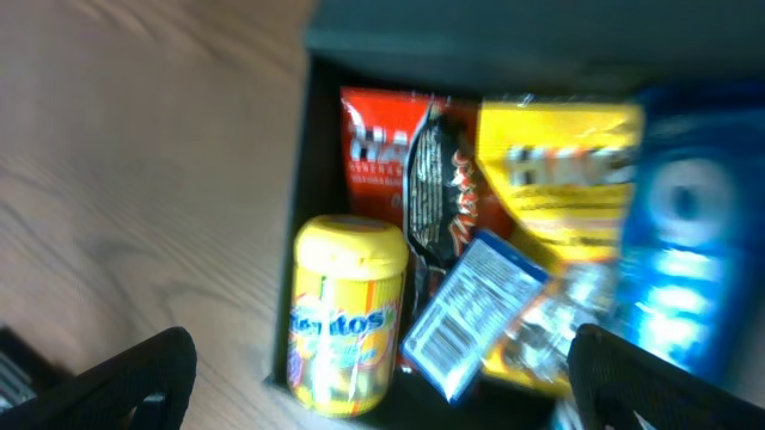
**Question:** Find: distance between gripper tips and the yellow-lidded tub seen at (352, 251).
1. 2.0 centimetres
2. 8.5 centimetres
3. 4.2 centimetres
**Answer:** 2

